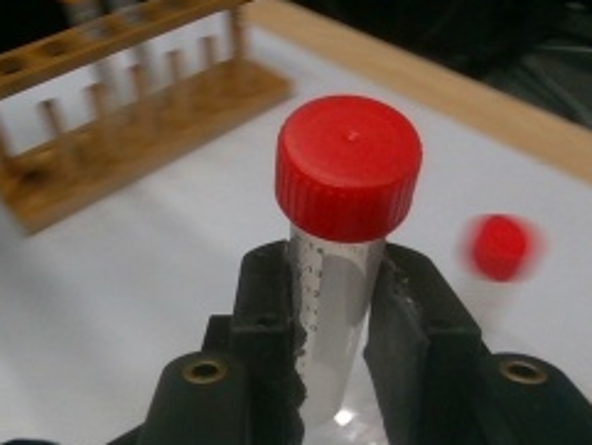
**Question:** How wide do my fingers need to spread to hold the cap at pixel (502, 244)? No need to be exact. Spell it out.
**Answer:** Eighteen millimetres

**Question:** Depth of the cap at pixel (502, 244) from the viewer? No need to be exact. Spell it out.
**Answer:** One hundred sixty-two millimetres

